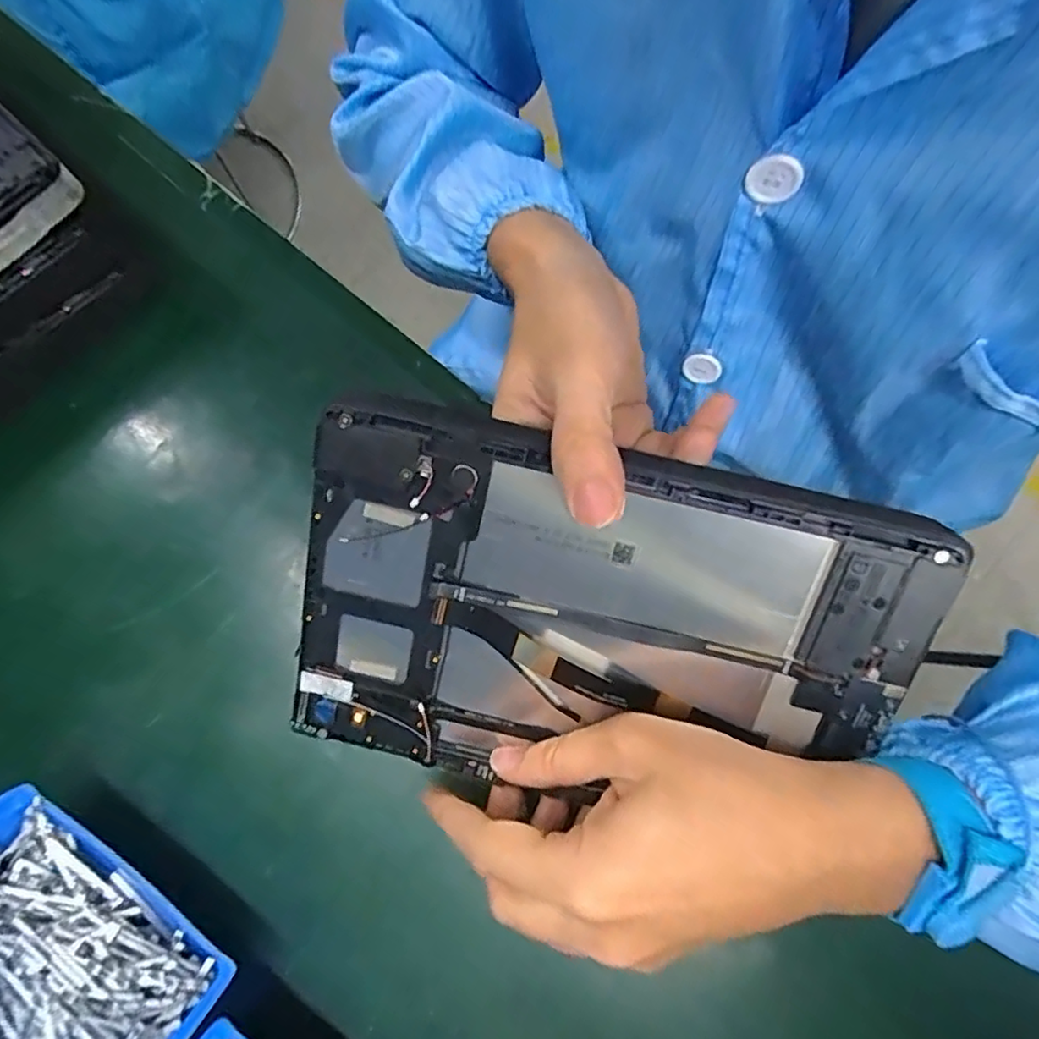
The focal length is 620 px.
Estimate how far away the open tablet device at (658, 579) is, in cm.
25.1
